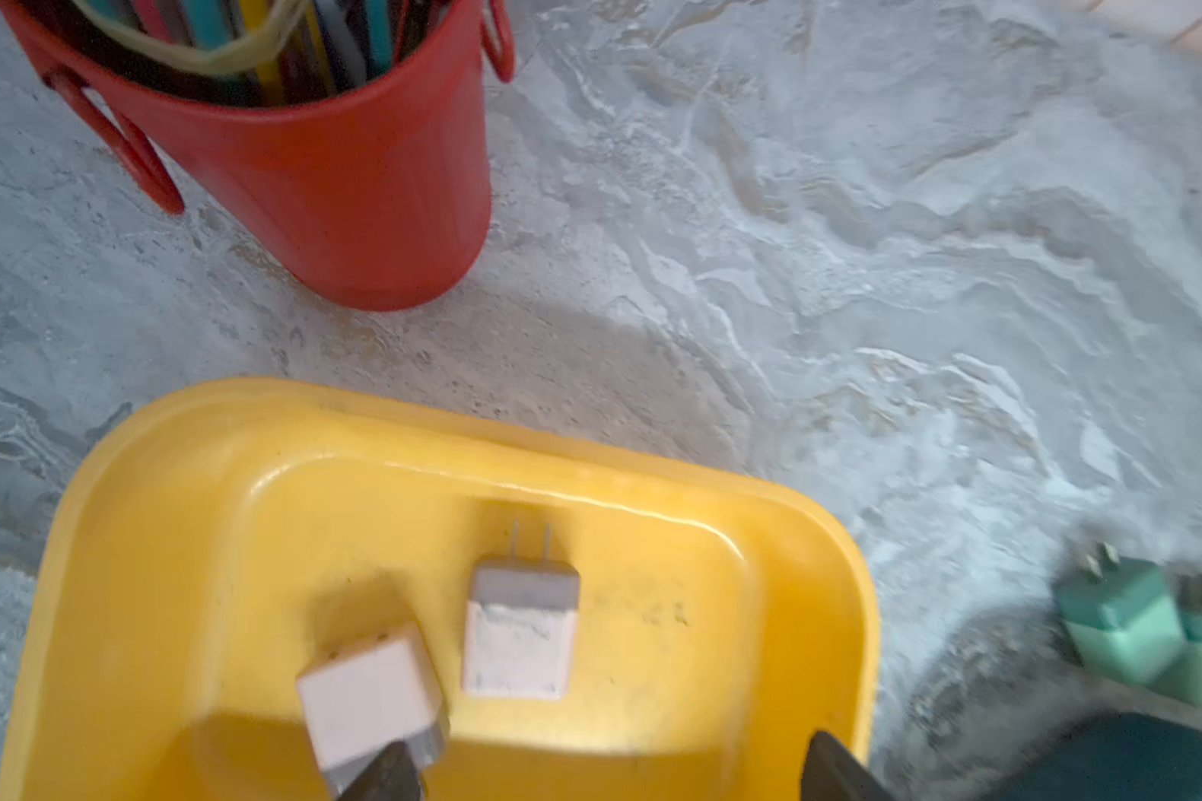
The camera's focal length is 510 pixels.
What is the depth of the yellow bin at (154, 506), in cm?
14.6
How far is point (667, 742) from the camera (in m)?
0.223
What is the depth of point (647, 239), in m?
0.224
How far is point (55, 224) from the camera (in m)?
0.187
